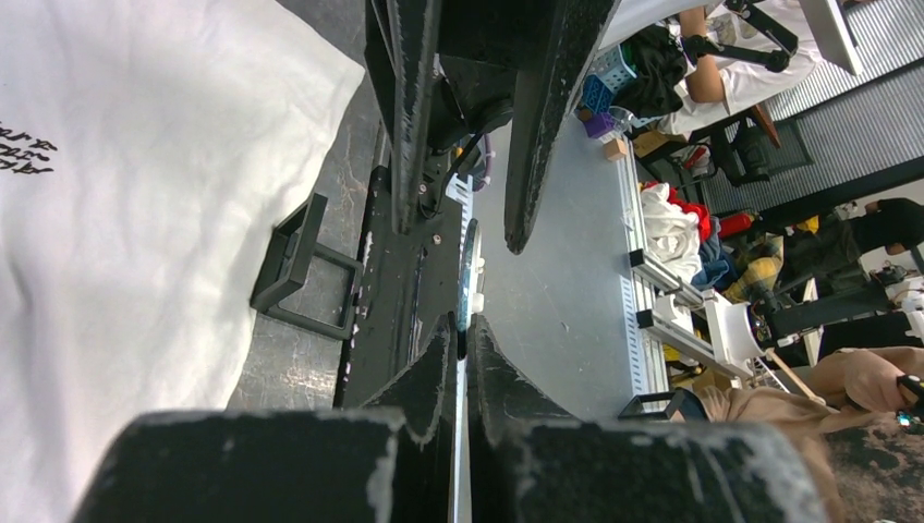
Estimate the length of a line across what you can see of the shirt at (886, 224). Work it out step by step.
True span ≈ 36.2 cm
Edges: (885, 200), (888, 244)
Apparent span = √((888 − 885)² + (244 − 200)²) = 44 px
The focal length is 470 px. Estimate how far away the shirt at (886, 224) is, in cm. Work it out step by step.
Depth = focal length × true span / apparent span = 470 × 36.2 / 44 = 386.7 cm
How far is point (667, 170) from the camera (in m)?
3.74
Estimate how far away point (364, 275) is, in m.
0.42
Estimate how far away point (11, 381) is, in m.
0.24
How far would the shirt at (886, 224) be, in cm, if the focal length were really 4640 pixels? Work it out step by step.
Depth = focal length × true span / apparent span = 4640 × 36.2 / 44 = 3817.5 cm
